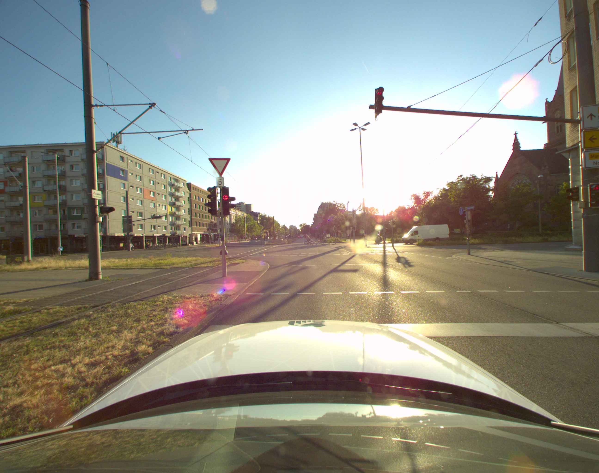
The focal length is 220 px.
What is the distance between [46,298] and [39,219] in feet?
190

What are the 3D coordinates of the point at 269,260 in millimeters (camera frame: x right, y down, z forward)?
(-2175, 1622, 14323)

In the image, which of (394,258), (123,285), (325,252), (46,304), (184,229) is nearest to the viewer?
(46,304)

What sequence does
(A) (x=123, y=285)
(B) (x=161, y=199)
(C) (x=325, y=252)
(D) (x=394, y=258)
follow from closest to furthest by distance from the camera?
(A) (x=123, y=285) < (D) (x=394, y=258) < (C) (x=325, y=252) < (B) (x=161, y=199)

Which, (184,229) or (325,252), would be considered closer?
(325,252)

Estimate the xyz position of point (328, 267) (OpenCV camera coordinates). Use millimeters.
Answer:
(1218, 1540, 10906)

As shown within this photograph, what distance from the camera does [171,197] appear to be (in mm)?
64148

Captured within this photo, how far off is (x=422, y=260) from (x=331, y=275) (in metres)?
7.82

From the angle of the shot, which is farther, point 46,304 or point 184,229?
point 184,229

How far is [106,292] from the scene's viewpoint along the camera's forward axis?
699 centimetres

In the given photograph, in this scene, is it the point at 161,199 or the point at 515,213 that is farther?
the point at 161,199

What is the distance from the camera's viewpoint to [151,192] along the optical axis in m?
56.2

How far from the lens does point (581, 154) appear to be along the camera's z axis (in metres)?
7.99

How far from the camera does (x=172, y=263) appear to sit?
43.2 ft

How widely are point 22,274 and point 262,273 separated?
11539 mm

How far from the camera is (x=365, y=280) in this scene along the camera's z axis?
7.48 meters

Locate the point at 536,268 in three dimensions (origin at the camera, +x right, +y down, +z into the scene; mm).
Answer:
(9852, 1414, 9478)

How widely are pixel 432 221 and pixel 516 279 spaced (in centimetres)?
7129

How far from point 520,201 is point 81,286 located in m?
58.8

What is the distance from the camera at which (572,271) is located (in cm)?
858

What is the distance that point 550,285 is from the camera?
6551mm

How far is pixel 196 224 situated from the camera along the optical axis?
78341 millimetres

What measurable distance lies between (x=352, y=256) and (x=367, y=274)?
7957 millimetres
